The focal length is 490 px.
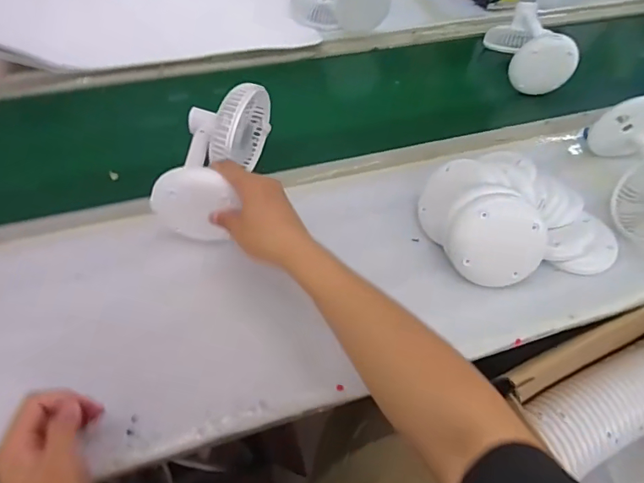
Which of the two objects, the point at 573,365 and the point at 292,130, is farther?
the point at 292,130

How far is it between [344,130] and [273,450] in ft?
1.96

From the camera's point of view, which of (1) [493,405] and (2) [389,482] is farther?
(2) [389,482]

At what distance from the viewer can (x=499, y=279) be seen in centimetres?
56.2

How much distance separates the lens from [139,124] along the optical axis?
790 mm

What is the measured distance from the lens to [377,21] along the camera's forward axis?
92.9 cm

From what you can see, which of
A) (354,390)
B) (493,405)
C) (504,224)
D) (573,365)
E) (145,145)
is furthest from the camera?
(145,145)

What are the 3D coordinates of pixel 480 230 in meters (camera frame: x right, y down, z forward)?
(0.180, -0.012, 0.553)

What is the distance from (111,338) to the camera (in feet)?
1.76

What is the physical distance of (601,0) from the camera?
115.9 centimetres

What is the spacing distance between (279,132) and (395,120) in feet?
0.78

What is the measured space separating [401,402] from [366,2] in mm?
775

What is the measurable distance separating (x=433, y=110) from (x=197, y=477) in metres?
0.79

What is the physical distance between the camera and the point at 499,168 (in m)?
0.59

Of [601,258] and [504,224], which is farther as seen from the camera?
[601,258]

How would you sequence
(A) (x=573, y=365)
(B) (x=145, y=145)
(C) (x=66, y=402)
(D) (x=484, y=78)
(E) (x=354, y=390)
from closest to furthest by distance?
(C) (x=66, y=402), (E) (x=354, y=390), (A) (x=573, y=365), (B) (x=145, y=145), (D) (x=484, y=78)

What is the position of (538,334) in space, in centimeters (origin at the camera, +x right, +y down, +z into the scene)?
(24.3, 10.5, 54.5)

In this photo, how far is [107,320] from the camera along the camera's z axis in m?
0.54

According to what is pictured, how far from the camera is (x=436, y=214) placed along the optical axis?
23.92 inches

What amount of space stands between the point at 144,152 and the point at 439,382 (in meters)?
0.62

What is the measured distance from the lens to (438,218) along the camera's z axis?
1.984 ft

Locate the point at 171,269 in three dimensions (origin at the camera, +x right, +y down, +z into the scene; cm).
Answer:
(-17.6, 3.3, 56.6)
